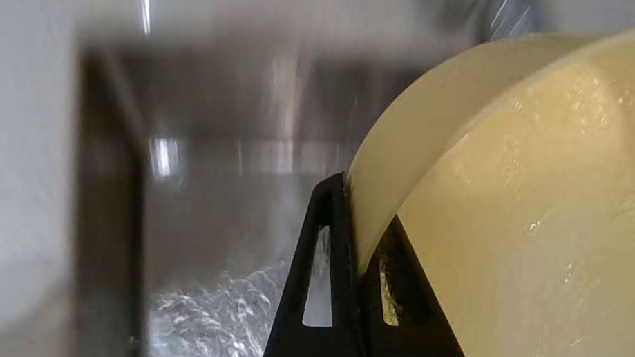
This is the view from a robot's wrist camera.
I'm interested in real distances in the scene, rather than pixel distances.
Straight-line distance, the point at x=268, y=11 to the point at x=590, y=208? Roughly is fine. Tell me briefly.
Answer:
Somewhere around 9 inches.
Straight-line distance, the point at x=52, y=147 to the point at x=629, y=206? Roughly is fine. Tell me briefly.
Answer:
Somewhere around 11 inches.
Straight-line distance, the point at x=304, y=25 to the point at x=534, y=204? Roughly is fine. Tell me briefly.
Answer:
Somewhere around 8 inches.
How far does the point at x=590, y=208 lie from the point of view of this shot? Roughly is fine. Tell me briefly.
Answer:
Estimated at 6 inches.
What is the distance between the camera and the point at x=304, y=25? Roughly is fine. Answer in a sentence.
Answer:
It's roughly 12 inches from the lens.
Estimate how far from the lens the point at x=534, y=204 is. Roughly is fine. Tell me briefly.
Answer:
Approximately 6 inches.
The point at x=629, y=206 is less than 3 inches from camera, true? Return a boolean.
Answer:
false
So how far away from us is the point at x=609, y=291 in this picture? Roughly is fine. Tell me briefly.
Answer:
6 inches from the camera.
